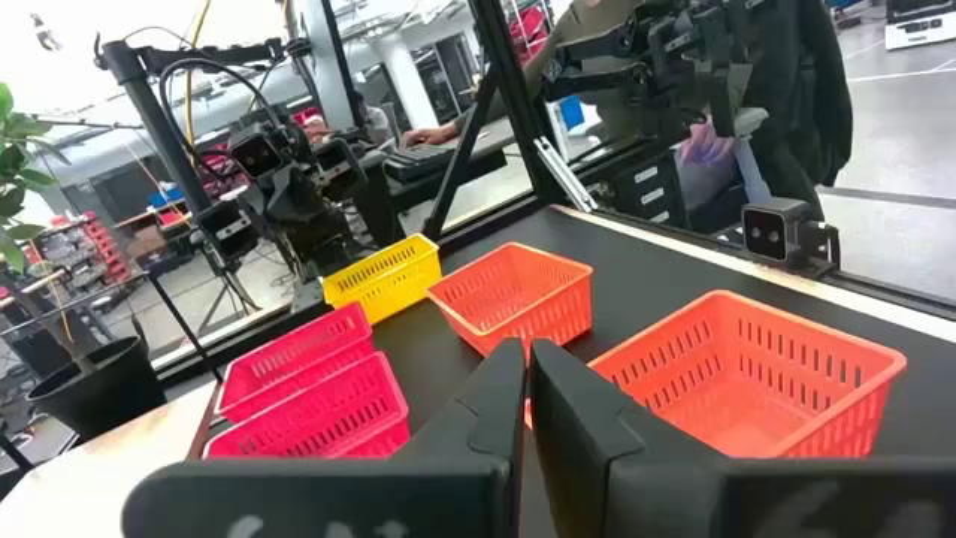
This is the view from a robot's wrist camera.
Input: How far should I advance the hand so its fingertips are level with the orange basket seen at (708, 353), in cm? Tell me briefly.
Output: Looks like 21.3 cm.
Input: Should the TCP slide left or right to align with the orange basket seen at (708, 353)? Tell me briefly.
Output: Confirmed: right.
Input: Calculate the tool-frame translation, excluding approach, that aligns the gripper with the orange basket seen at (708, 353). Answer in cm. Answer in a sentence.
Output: Go 15.3 cm to the right and 11.8 cm down.
